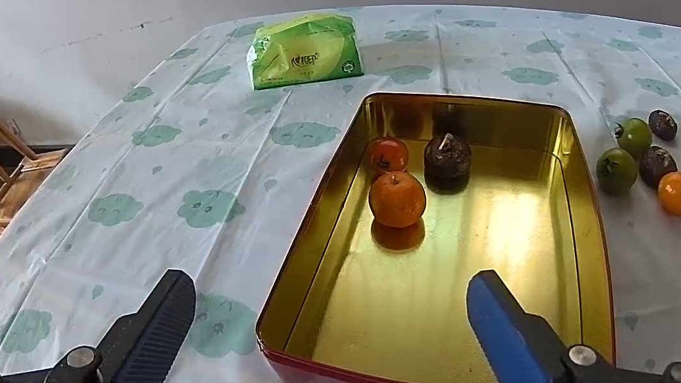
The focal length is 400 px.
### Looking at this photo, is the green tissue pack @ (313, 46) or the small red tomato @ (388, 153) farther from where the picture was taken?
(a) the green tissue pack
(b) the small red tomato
a

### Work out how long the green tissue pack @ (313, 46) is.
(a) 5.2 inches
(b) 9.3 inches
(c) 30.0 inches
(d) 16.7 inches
a

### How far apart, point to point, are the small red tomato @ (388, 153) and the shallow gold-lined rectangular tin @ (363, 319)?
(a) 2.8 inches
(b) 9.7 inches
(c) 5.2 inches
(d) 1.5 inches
c

